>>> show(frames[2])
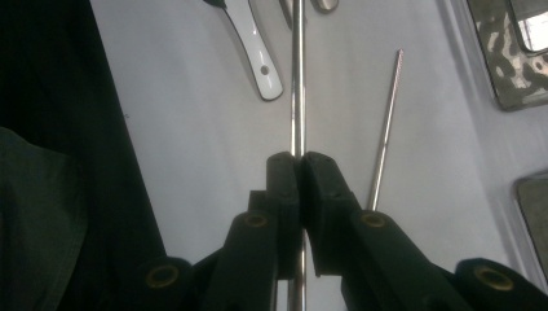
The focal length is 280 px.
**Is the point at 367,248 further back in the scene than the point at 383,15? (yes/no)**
no

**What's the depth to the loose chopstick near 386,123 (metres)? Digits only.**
0.208

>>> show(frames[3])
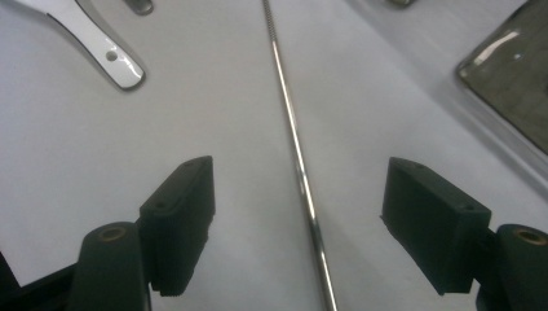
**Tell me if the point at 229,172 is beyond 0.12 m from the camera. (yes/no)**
yes

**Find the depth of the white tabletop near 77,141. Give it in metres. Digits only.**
0.157

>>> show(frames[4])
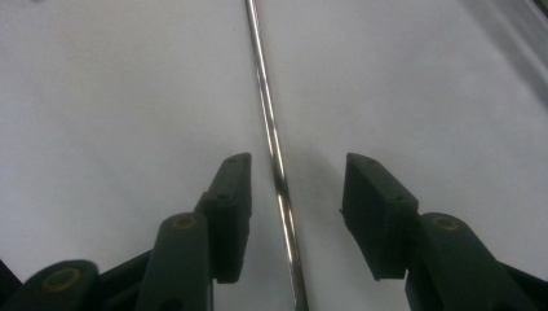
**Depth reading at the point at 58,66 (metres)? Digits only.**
0.128

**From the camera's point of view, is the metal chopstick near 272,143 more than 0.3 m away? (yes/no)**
no

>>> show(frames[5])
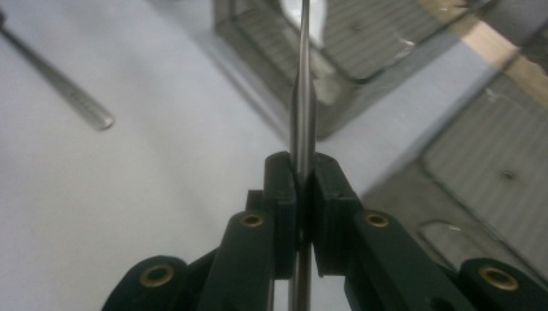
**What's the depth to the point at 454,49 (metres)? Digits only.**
0.305

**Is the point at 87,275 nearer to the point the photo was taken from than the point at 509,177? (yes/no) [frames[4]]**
yes

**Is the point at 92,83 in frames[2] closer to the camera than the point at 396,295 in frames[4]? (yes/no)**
no

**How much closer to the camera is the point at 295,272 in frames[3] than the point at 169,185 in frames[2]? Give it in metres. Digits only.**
0.050

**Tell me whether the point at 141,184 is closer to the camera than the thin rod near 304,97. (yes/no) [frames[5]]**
no

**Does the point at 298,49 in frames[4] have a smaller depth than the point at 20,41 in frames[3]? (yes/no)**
yes

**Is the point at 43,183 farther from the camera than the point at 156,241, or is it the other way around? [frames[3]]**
point at 43,183

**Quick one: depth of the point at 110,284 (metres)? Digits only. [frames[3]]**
0.051

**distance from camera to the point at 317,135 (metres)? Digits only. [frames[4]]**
0.128

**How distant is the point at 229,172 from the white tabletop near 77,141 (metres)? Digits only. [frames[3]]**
0.088

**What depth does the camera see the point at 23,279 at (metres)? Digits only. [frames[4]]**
0.136

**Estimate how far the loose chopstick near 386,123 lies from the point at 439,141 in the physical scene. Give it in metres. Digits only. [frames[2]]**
0.043

